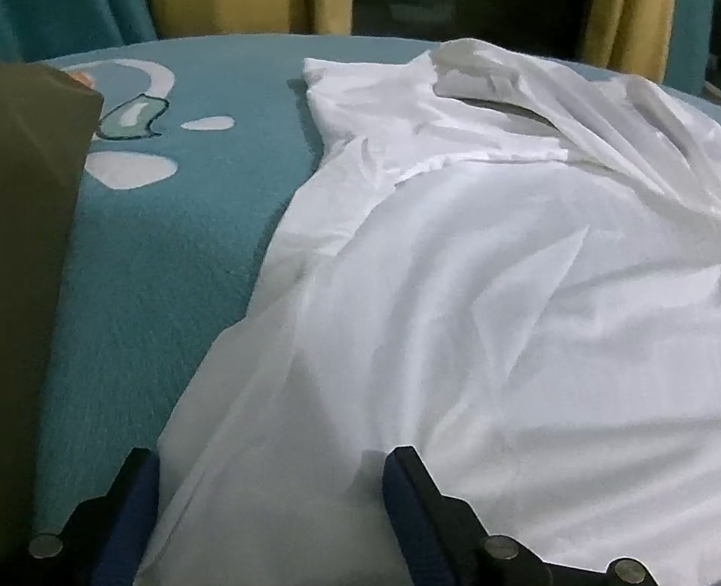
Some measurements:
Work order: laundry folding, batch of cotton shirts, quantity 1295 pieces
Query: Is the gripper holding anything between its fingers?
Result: It doesn't appear to be gripping anything; the fingers are open over the white fabric.
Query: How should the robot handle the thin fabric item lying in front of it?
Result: Pinch an edge gently and lift slowly.
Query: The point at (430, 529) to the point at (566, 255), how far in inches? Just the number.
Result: 6.3
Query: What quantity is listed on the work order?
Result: 1295 pieces
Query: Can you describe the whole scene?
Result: A white garment lies loosely spread on a teal, fuzzy surface with a printed design. A dark olive-brown item stands at the left edge, and teal and yellow fabric hangs in the background. Two black and blue gripper fingers reach in from the bottom.
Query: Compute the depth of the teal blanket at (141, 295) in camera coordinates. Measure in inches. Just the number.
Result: 6.3
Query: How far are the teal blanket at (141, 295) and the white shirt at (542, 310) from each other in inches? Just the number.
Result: 6.0
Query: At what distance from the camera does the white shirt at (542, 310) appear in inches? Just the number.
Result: 6.7
